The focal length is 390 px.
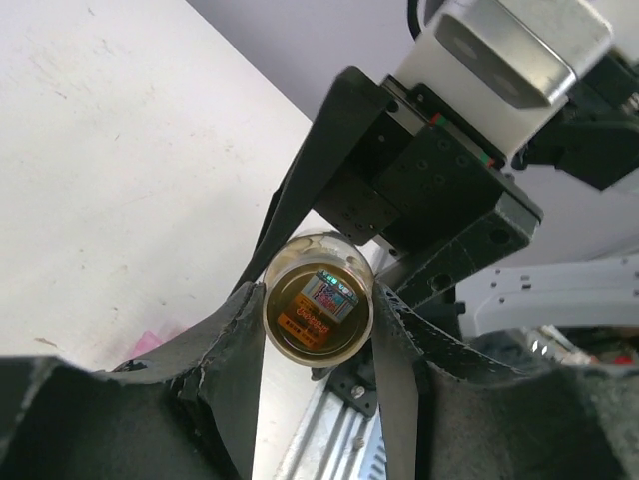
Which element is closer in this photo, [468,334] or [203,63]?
[468,334]

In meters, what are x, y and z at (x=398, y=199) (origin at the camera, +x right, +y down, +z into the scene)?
(0.038, -0.021, 0.187)

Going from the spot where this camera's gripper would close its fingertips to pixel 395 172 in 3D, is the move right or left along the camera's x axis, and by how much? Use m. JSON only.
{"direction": "right", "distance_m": 0.034}

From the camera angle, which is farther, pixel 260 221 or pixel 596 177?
pixel 260 221

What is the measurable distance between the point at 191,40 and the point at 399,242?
511mm

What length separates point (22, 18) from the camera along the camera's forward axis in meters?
0.426

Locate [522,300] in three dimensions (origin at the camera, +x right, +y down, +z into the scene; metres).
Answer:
(0.193, 0.054, 0.370)

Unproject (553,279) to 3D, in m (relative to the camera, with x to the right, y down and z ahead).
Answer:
(0.221, 0.034, 0.368)

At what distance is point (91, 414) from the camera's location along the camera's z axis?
0.107 ft

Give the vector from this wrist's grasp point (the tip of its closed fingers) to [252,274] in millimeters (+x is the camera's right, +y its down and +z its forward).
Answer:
(-32, -4, 35)

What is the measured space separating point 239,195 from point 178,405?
457mm

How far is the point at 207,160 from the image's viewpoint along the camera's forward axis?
48.5 centimetres

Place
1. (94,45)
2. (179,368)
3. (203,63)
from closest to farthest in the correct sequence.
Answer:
(179,368)
(94,45)
(203,63)

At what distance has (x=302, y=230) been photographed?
522 mm

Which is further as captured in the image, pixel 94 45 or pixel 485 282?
pixel 94 45

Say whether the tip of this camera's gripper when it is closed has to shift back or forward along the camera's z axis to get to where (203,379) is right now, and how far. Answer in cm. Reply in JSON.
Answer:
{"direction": "back", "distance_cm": 9.1}

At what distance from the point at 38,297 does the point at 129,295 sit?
2.74 inches

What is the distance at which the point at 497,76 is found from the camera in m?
0.123

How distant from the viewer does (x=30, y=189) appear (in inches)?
13.93

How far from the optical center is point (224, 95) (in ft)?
1.811

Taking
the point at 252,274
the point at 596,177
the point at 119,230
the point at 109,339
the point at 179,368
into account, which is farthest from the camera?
the point at 119,230

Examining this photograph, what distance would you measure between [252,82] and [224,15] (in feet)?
0.444

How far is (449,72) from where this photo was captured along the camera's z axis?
0.148 meters

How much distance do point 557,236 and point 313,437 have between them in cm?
52.3

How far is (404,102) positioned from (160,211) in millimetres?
333

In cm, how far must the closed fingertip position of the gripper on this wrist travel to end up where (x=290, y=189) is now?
4.9

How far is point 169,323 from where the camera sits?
371 millimetres
